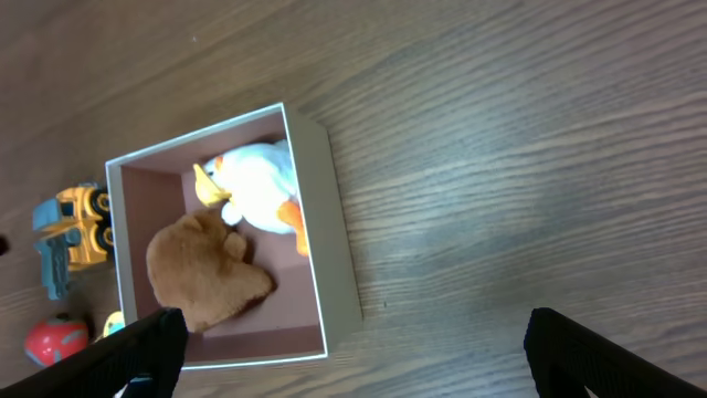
Prompt: Figure out the distance from the fingertips to the duck.
Response: Roughly 226 mm.

Prompt: Measured only along the gripper's pointing direction, how far away from the fingertips is the yellow toy truck?
Response: Looks like 277 mm.

Prompt: Euclidean distance, fingertips → the brown plush?
Response: 253 mm in a straight line.

